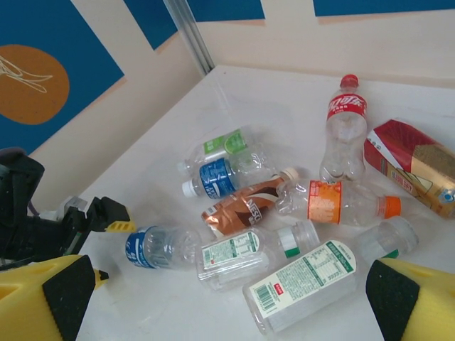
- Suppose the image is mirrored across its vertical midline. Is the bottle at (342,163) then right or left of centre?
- Left.
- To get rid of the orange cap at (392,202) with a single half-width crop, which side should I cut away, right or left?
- Right.
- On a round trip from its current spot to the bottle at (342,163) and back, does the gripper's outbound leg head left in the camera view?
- No.
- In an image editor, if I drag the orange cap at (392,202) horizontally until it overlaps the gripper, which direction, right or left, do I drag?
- Left.
